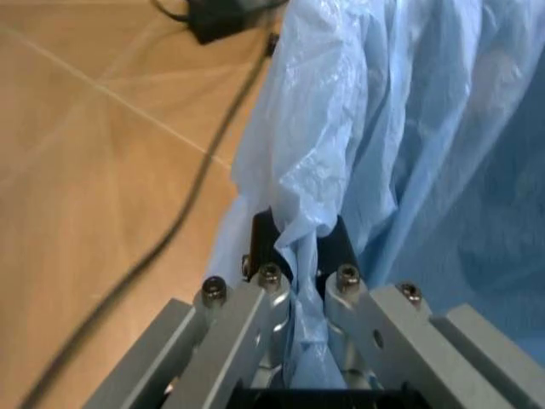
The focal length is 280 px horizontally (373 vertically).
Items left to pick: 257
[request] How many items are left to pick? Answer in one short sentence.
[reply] There are 257 items left to pick.
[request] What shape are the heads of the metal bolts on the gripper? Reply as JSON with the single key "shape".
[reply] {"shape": "round"}
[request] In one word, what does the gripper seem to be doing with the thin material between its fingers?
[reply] Grasping
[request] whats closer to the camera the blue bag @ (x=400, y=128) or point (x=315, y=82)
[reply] point (x=315, y=82)
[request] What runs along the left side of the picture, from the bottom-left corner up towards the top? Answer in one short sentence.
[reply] It is a dark cable.
